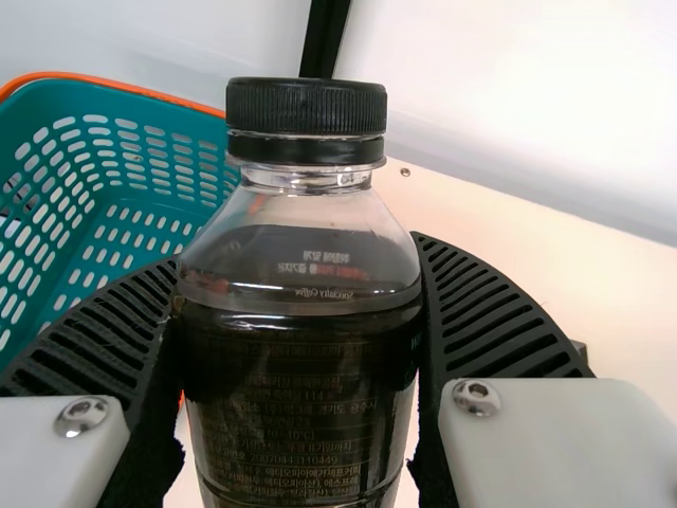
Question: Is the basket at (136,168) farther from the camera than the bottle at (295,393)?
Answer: yes

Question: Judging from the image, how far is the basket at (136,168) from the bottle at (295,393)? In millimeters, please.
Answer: 550 mm

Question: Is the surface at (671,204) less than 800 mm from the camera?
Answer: yes

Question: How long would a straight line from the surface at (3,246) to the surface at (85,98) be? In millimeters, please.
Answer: 182 mm

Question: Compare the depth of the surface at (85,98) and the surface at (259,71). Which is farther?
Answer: the surface at (259,71)

